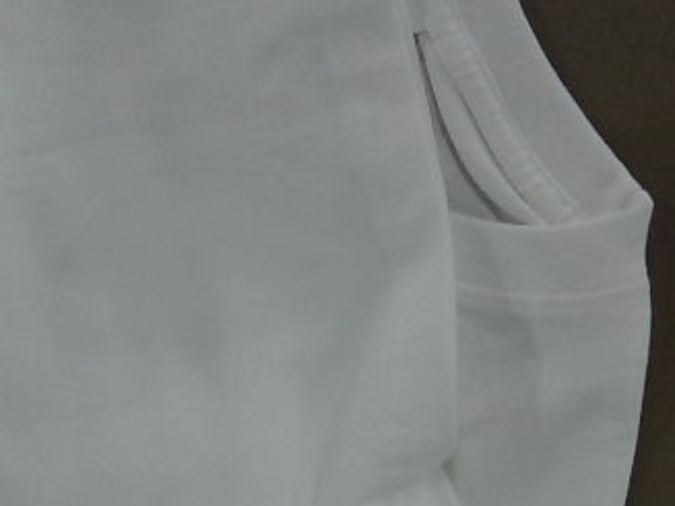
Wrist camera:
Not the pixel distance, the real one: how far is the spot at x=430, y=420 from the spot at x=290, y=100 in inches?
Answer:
approximately 4.1 in
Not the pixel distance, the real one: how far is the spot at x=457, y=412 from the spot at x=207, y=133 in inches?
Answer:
approximately 4.4 in
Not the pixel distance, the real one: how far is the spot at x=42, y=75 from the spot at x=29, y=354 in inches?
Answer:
approximately 3.4 in
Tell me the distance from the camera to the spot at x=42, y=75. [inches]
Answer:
approximately 12.1 in
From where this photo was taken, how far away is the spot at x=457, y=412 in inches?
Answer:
approximately 10.9 in
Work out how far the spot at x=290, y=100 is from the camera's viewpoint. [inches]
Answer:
approximately 11.3 in
